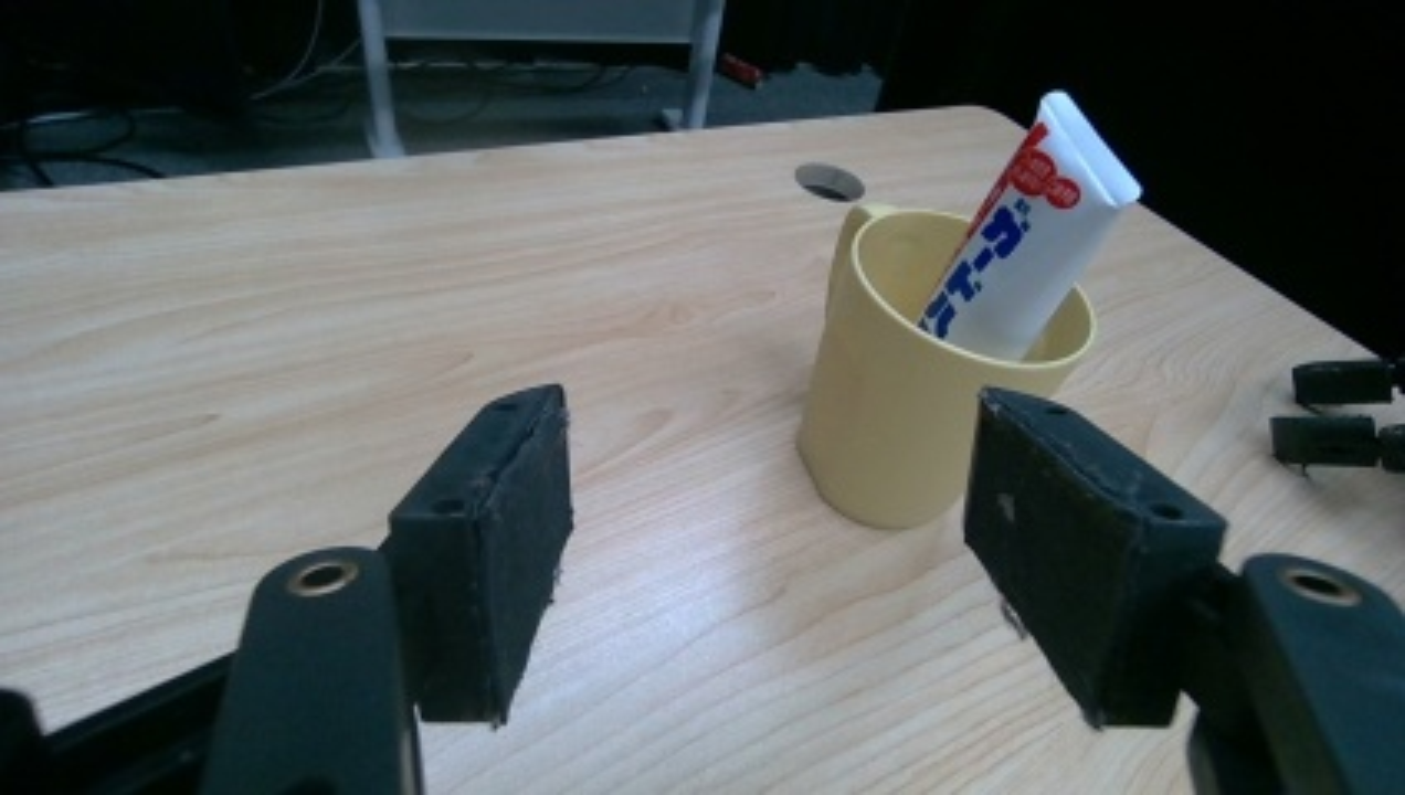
**Question:** Could you tell me how long the toothpaste tube is in the real world?
**Answer:** 67 millimetres

**Question:** For this image, determine the depth of the toothpaste tube.
**Answer:** 206 millimetres

